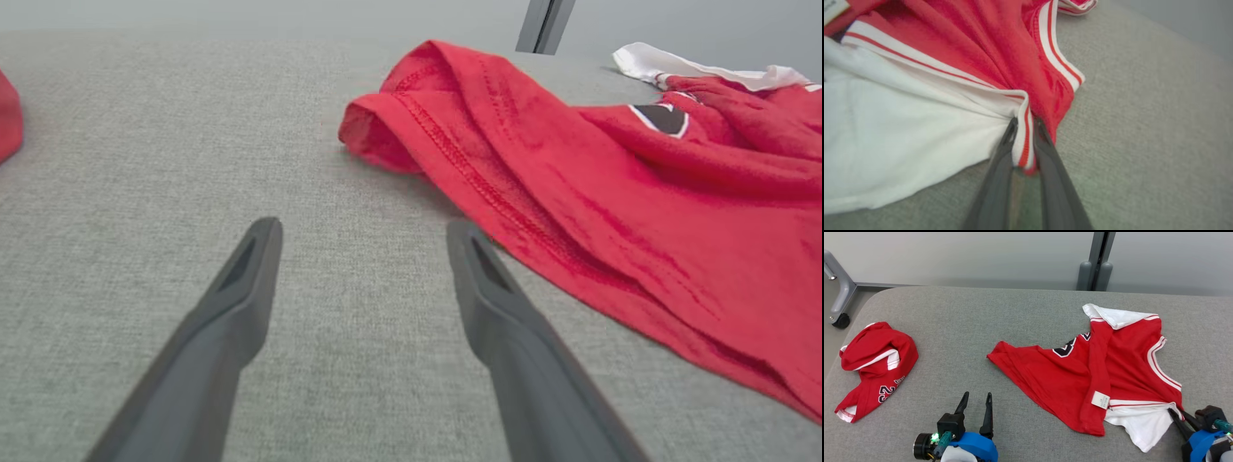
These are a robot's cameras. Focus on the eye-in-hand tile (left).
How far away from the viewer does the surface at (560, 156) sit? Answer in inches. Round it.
I'd say 8 in.
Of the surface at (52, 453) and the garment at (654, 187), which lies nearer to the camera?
The surface at (52, 453) is closer.
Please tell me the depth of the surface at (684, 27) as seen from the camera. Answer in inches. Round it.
About 26 in.
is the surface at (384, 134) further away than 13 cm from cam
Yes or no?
Yes
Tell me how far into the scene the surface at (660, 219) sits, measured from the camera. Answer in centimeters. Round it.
About 20 cm.
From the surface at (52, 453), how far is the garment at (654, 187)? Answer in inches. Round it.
The distance is about 10 in.
